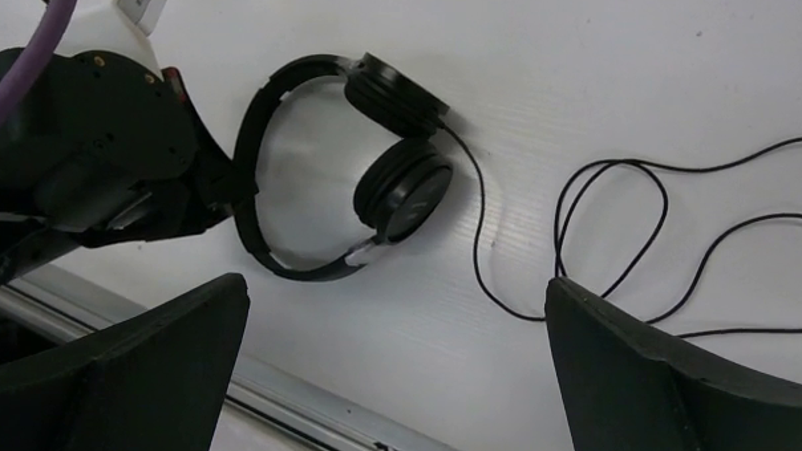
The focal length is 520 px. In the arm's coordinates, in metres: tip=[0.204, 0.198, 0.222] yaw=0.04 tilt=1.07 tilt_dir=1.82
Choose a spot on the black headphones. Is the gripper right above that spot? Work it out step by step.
Black headphones: at (404, 185)
Where the gripper would land: (518, 296)
Offset right in the picture: about -0.053 m
Offset up in the picture: about 0.064 m
Picture right, in the arm's axes = (cos(yaw), sin(yaw)) = (cos(0.04), sin(0.04)) = (0.999, 0.040)
Picture up, in the arm's axes = (-sin(yaw), cos(yaw)) = (-0.040, 0.999)
Move = offset right * picture right + offset up * picture up = -0.053 * (0.999, 0.040) + 0.064 * (-0.040, 0.999) = (-0.056, 0.062) m
Target = tip + move = (0.204, 0.198) + (-0.056, 0.062) = (0.148, 0.260) m
Length of the move = sqrt((-0.056)^2 + 0.062^2) = 0.084 m
Lined up (within 0.02 m)? 0.084 >= 0.02, so no
